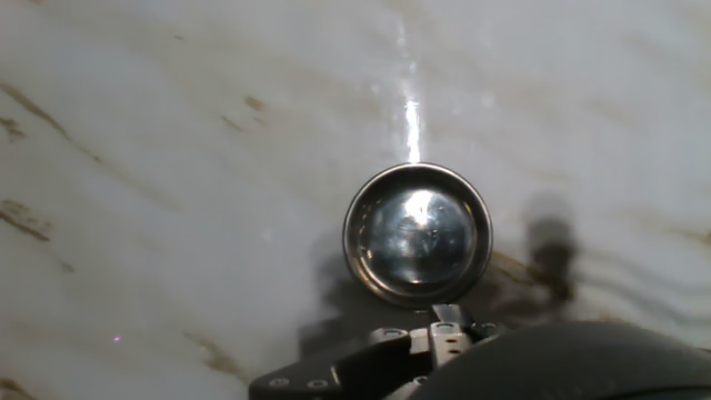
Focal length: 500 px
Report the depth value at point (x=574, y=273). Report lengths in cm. 27.4
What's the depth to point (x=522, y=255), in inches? 10.8
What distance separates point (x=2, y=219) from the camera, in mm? 282
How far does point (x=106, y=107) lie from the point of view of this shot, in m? 0.280
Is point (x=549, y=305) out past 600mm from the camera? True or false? False
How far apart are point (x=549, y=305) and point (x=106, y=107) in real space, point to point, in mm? 267
